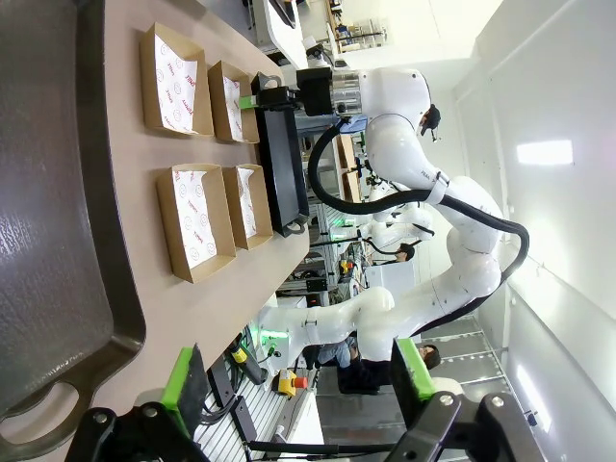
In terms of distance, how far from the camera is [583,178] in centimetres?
202.5

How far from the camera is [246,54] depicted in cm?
72.9

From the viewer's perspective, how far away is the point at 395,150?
0.568 meters

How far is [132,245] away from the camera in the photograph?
0.343 meters

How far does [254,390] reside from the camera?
905 millimetres

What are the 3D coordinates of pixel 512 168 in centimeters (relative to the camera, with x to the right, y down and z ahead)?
(222.9, -72.7, 329.5)

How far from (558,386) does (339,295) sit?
2.249 metres

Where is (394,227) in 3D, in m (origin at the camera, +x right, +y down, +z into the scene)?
(0.636, -0.060, 2.508)

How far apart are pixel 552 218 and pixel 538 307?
0.935 meters

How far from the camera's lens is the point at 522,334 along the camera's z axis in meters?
3.274

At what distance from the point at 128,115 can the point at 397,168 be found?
429mm

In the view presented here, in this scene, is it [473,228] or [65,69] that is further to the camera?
[473,228]

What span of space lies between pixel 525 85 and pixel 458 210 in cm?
310.3

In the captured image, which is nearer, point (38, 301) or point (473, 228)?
point (38, 301)

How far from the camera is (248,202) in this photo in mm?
673

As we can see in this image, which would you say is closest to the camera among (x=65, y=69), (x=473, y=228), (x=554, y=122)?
(x=65, y=69)

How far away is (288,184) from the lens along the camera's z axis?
0.919m

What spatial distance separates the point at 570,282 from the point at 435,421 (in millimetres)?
3109

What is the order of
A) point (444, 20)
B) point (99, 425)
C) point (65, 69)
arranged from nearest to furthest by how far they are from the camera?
point (99, 425)
point (65, 69)
point (444, 20)

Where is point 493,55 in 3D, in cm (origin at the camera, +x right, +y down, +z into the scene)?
(209.6, -203.6, 317.3)

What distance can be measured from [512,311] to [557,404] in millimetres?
1404

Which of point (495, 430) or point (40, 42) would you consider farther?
point (40, 42)

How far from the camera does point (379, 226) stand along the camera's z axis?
255.1 centimetres
